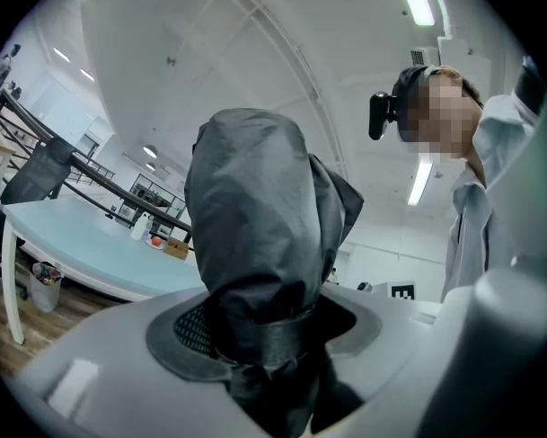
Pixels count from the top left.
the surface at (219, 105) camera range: 252.7 cm
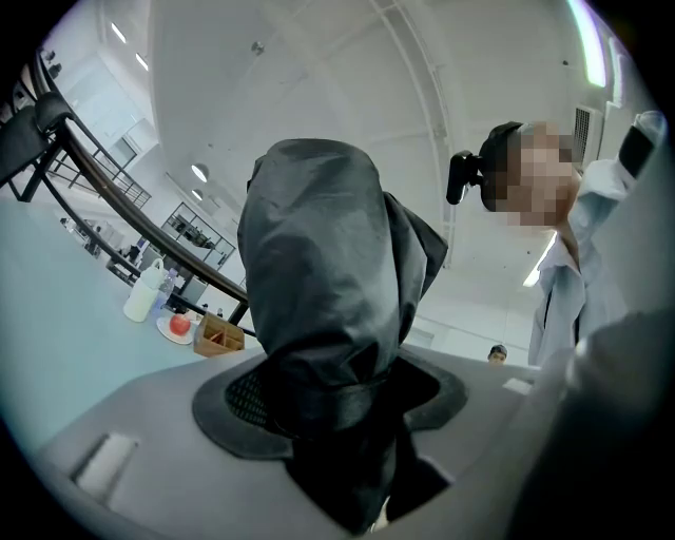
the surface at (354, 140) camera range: 223.8 cm
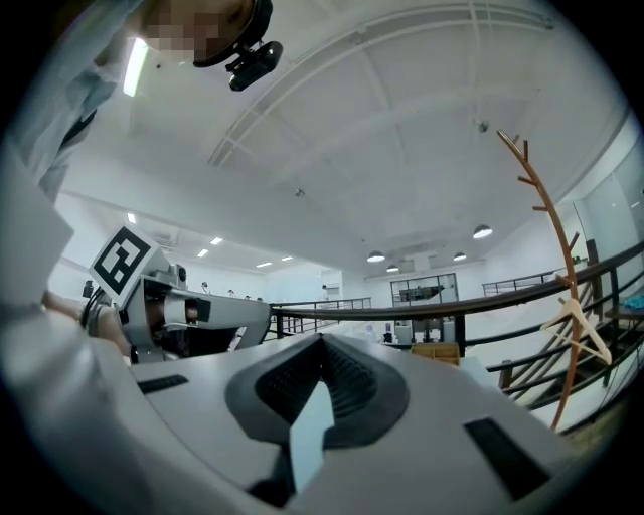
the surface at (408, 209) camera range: 409.0 cm
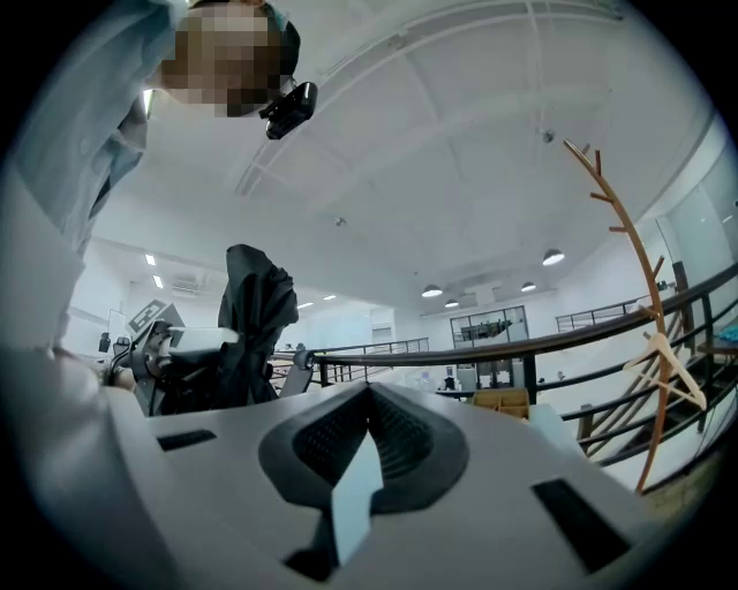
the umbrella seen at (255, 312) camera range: 15.9 cm
